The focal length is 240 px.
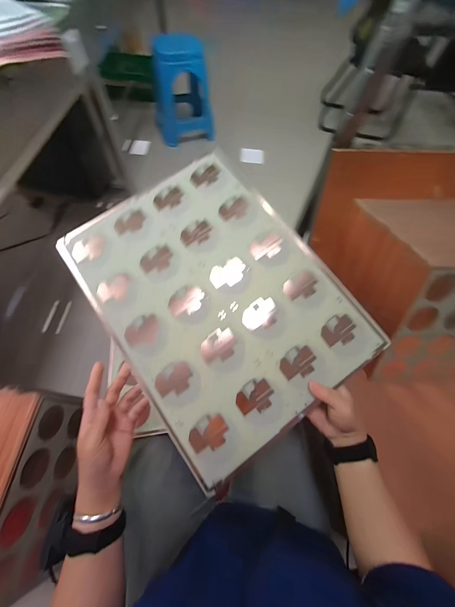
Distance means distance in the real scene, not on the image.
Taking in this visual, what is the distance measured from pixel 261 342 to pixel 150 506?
1.195 ft

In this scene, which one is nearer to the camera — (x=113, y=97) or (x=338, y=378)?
(x=338, y=378)

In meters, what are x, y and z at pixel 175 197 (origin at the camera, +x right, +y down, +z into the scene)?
(-0.092, -0.188, 0.424)

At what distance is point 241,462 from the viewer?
1.037ft

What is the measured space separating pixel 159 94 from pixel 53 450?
171.8cm

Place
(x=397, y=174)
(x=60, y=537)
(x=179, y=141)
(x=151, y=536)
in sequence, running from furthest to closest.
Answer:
(x=179, y=141) > (x=397, y=174) > (x=151, y=536) > (x=60, y=537)

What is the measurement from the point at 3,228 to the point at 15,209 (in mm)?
110

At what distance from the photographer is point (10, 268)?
116.7 centimetres

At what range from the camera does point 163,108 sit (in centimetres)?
137.8

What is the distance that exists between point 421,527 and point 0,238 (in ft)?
5.562

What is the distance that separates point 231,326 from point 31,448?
1.484 ft

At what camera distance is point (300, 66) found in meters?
1.610

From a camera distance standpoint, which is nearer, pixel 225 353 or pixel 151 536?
pixel 225 353

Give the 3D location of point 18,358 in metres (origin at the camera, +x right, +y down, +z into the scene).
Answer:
(-0.828, 0.219, 0.950)

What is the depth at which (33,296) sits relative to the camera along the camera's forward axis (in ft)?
3.149

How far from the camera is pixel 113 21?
979 mm

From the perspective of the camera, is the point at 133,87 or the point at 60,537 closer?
the point at 60,537

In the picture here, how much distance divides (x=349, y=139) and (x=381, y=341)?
1.489 feet

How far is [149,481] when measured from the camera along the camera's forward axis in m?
0.440

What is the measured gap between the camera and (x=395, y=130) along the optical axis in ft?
5.343

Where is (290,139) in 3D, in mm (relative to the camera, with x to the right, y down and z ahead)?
(483, -1266, 1850)

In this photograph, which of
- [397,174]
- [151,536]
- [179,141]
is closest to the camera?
[151,536]

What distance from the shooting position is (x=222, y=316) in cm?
36.6
